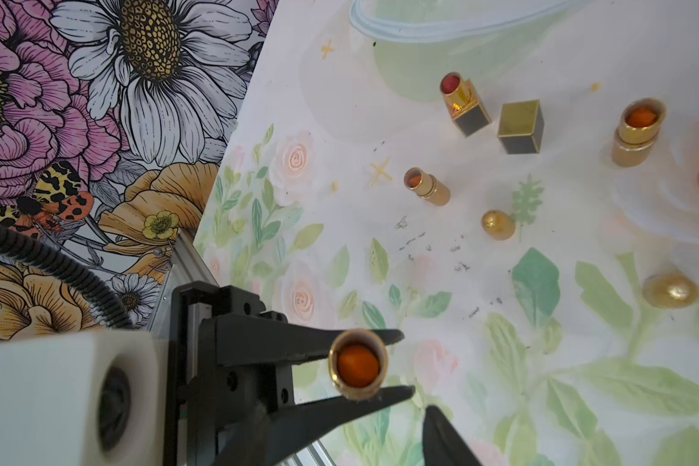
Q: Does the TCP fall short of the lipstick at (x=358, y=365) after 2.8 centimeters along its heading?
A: no
